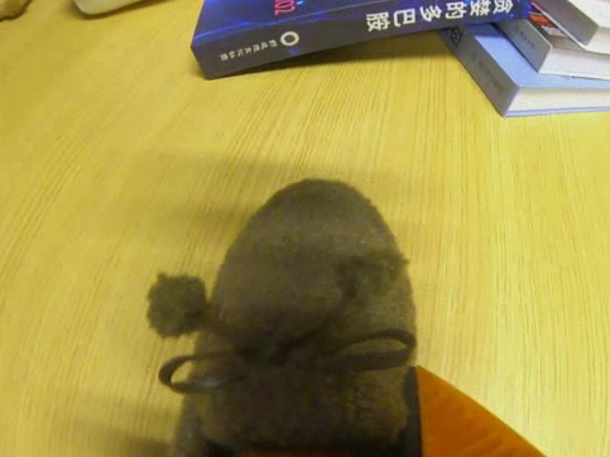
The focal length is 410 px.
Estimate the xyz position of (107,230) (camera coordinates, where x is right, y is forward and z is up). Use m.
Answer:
(-0.121, 0.233, -0.003)

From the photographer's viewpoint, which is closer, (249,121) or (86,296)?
(86,296)

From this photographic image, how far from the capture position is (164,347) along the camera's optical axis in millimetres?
196

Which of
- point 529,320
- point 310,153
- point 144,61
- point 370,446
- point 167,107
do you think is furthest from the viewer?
point 144,61

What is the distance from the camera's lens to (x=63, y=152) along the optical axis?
0.268 metres

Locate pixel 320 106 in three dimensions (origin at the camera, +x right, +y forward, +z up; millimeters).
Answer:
(8, 284, 99)

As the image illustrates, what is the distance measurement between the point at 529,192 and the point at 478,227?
2.13 inches

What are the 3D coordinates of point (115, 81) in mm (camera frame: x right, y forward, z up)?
(-169, 308, 137)

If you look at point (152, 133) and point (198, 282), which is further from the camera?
point (152, 133)

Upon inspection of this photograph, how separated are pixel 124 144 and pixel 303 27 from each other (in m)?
0.158

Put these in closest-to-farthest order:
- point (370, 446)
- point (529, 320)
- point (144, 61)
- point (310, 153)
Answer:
point (370, 446), point (529, 320), point (310, 153), point (144, 61)

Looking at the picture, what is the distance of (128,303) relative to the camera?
209mm

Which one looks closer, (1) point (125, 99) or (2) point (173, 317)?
(2) point (173, 317)

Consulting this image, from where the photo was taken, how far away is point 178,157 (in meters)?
0.261

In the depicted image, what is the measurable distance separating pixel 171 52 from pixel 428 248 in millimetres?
290

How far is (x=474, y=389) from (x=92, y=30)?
492mm

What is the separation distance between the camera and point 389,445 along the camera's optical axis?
99mm

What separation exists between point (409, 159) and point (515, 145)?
0.085 meters

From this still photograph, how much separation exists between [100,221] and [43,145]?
0.357ft

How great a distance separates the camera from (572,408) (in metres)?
0.165

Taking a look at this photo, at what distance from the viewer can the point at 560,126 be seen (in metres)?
0.278

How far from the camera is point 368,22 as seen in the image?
0.867 ft

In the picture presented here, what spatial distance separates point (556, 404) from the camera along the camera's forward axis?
0.168m
